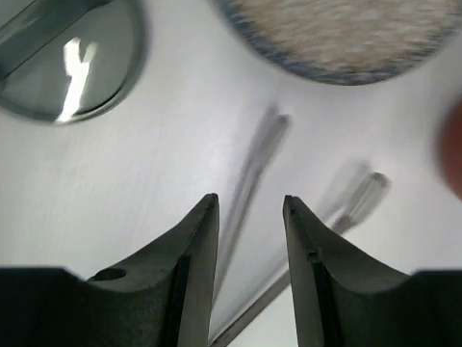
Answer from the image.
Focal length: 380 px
In this wrist-cam shot, is the speckled plate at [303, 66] right of the fingers?
Answer: yes
Please tell me the depth of the speckled plate as seen from the camera. Reply in plain English.
Answer: 32 cm or so.
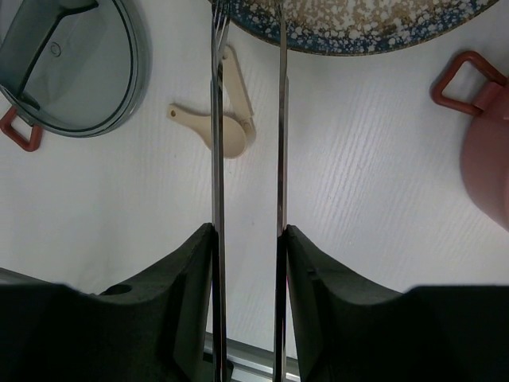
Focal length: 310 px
In this wrist-cam shot, is the speckled plate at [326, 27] right of the fingers?
Answer: yes
Please tell me the depth of the speckled plate as seen from the camera. Reply in plain English.
Answer: 21 cm or so.
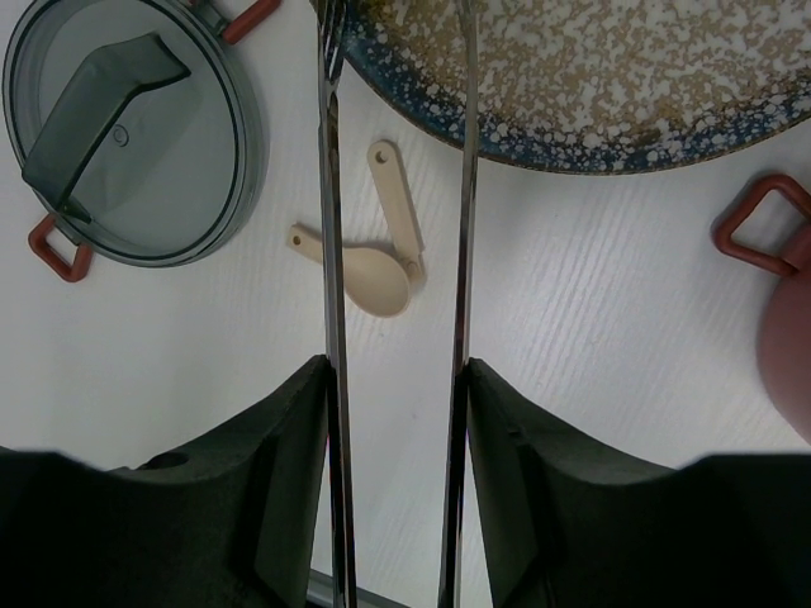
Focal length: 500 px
In this wrist-cam shot, is the speckled plate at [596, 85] right of the fingers?
Answer: yes
Please tell me the depth of the red handle at [74, 272] as seen from the camera. Reply in plain English.
Answer: 30 cm or so.
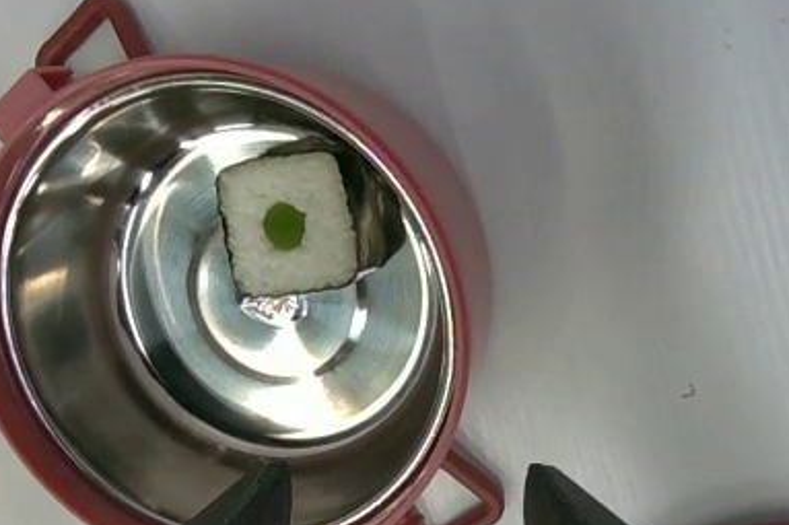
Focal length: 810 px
In this wrist-cam shot, is the white rice square right of the fingers?
Answer: no
Please tell me the depth of the white rice square as seen from the camera. Reply in plain English.
Answer: 24 cm or so.
